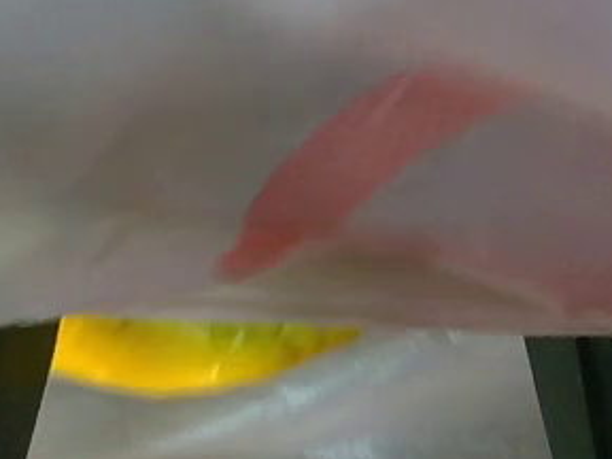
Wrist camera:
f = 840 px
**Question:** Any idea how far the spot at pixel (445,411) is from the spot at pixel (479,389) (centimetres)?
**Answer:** About 1.1 cm

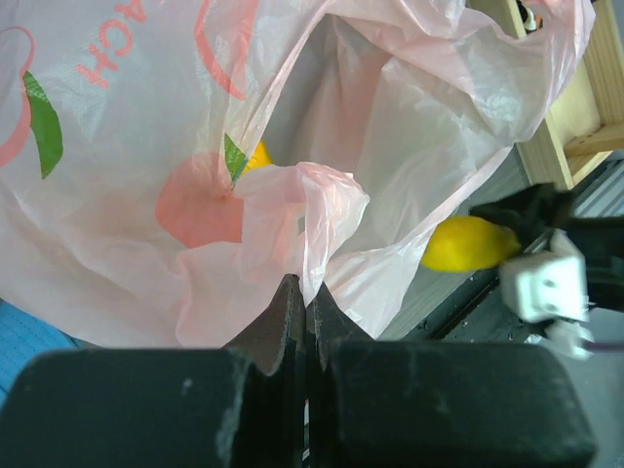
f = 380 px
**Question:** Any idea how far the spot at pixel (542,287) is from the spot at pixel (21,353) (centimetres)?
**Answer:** About 37.2 cm

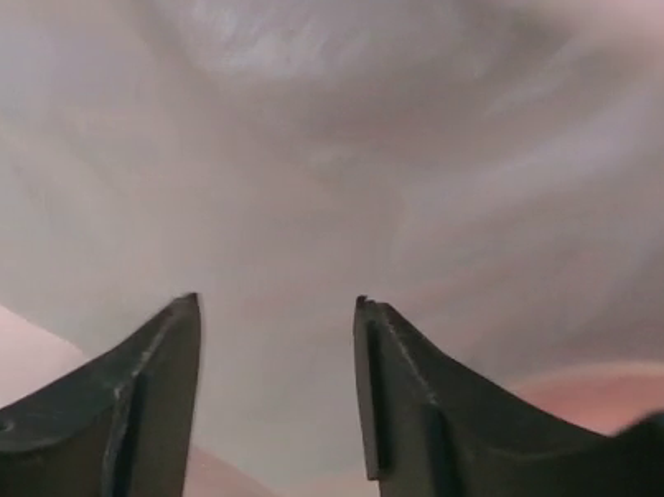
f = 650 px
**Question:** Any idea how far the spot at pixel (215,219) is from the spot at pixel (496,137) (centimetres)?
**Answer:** About 10.2 cm

